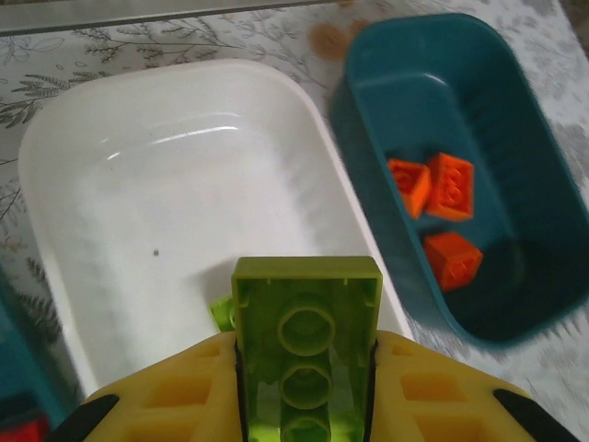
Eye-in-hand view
> So how far away from us is the white tub at [139, 111] in this picture in cm?
21.8 centimetres
> What is the distance between the camera and pixel [330, 271] in cm?
7.6 centimetres
> Check whether pixel [134, 268] lies at a greater depth than the lime green brick at [306, 312]. Return a boolean.
True
> How much is the distance from the white tub at [139, 111] to pixel [330, 271] in cm?
19.2 centimetres
> Check whether the distance from the camera to pixel [168, 287] is below 40 centimetres. Return a boolean.
True
